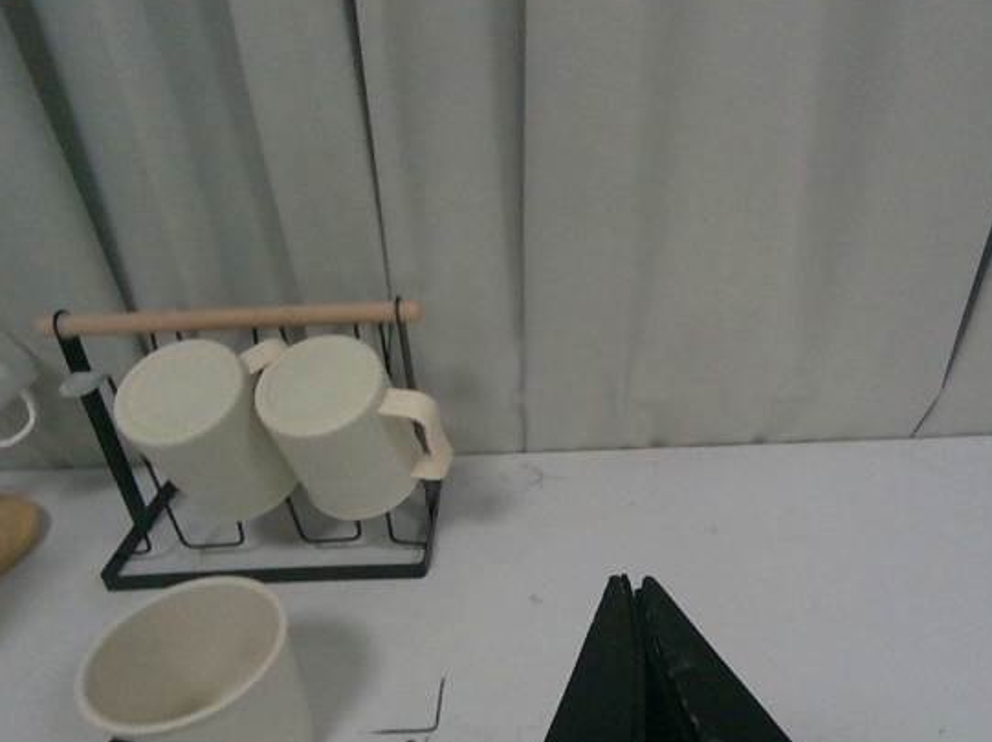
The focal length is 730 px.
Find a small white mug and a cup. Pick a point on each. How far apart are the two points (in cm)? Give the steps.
Small white mug: pixel (186, 398), depth ≈ 41.0 cm
Cup: pixel (332, 409), depth ≈ 40.6 cm
Difference in the image plane ≈ 8.5 cm
Depth difference = 41.0 - 40.6 = 0.4 cm
Distance = √(difference in the image plane² + depth difference²) = √(8.5² + 0.4²) = 8.5 cm
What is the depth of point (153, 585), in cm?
50.0
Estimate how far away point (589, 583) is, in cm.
49.5
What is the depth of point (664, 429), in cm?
61.5
